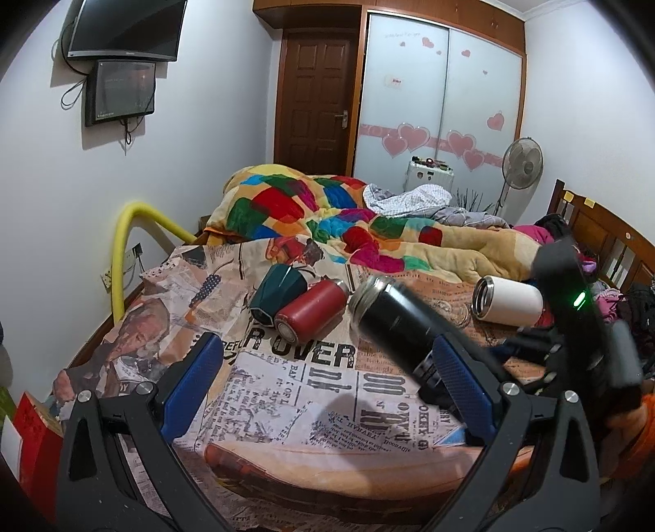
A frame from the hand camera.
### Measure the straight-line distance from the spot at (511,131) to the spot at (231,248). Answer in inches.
98.5in

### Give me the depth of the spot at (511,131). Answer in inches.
64.3in

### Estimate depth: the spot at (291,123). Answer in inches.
100.2in

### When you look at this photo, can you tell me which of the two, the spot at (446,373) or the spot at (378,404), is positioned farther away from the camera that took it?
the spot at (378,404)

